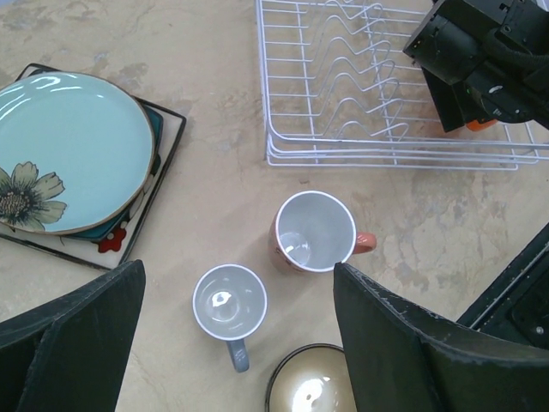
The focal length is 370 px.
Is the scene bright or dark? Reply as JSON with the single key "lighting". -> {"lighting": "bright"}
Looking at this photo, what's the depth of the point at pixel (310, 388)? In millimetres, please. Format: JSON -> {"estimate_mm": 401}
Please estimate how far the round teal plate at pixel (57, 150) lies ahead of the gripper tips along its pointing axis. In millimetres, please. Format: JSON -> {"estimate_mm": 246}
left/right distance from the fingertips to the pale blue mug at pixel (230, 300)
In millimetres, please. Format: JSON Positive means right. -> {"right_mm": -20}
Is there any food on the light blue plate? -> No, there isn't.
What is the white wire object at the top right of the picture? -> A dish rack
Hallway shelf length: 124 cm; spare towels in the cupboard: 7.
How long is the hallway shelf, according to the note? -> The hallway shelf is 124 cm long.
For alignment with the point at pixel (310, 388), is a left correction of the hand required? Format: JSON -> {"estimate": false}
